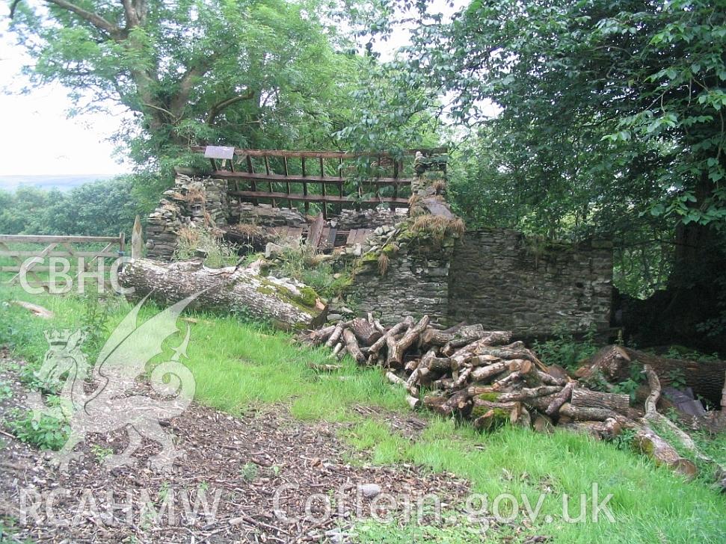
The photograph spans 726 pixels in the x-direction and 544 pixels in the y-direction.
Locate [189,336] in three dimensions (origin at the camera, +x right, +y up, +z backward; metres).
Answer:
(-2.19, -0.82, -6.75)

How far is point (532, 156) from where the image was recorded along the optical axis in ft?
30.5

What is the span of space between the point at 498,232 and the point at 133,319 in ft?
20.9

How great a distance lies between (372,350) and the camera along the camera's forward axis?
7.04 meters

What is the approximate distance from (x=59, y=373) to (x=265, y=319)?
3590 mm

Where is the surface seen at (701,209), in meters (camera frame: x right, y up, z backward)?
(4.24, 0.78, -6.70)

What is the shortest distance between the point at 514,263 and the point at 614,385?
3.67 meters

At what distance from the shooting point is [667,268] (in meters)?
11.1

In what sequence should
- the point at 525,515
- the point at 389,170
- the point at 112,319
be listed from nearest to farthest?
the point at 525,515, the point at 112,319, the point at 389,170

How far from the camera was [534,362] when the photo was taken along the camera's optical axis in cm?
637

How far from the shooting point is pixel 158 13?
16203 mm

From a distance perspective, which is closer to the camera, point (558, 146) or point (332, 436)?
point (332, 436)

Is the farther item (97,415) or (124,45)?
(124,45)

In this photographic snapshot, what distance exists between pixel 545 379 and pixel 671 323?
5.63 meters

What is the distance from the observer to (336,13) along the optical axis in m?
8.91

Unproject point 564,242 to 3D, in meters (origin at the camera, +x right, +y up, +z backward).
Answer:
(3.67, 0.54, -9.72)

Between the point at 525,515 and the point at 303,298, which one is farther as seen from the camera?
the point at 303,298

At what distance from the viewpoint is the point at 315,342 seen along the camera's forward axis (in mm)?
7348

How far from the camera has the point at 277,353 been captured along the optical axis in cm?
676

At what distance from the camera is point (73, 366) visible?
4488mm

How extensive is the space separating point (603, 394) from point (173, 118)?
13905 mm

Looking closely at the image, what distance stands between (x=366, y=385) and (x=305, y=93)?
40.0 ft

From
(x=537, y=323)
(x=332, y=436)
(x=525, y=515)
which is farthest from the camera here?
(x=537, y=323)
